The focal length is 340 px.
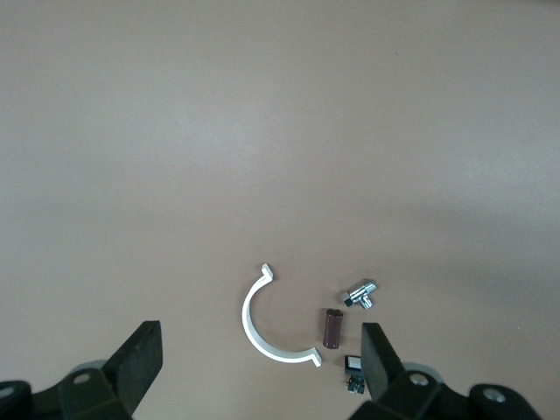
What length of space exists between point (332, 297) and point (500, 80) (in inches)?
17.05

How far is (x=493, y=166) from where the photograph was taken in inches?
20.81

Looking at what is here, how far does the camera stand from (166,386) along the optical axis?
657 millimetres

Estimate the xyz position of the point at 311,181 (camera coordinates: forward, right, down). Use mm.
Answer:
(570, 47, -54)

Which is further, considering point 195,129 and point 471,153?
point 195,129

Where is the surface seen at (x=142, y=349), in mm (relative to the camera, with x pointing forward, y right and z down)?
(131, -55, 53)

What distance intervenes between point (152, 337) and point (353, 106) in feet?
1.613

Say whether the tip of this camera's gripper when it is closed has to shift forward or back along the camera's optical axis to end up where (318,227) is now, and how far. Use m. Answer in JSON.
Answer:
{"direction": "forward", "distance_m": 0.414}

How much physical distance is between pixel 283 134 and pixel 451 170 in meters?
0.276

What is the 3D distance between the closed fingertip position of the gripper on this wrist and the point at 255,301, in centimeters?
45.8

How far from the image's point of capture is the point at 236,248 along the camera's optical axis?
0.602 meters

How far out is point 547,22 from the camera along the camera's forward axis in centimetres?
49.5

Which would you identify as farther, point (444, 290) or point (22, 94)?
point (22, 94)

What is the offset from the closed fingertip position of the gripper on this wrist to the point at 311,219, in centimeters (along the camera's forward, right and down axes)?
(41.4, 5.8, -5.3)

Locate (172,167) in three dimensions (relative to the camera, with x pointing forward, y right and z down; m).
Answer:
(0.599, -0.194, -0.082)

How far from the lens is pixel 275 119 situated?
0.564 meters

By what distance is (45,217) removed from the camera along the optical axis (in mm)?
645

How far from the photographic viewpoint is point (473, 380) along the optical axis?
57.5 cm

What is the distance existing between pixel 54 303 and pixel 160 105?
44.5 centimetres

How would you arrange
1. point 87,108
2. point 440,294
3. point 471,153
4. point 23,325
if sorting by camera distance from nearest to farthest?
point 471,153 < point 440,294 < point 87,108 < point 23,325

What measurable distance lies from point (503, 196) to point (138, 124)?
62.1 cm

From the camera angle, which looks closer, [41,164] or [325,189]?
[325,189]

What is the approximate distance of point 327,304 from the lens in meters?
0.592

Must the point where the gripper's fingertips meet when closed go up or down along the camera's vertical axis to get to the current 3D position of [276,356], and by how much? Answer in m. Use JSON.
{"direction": "down", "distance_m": 0.190}

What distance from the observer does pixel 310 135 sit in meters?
0.560

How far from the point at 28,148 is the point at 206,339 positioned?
1.611ft

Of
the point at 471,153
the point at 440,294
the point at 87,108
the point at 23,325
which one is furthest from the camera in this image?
the point at 23,325
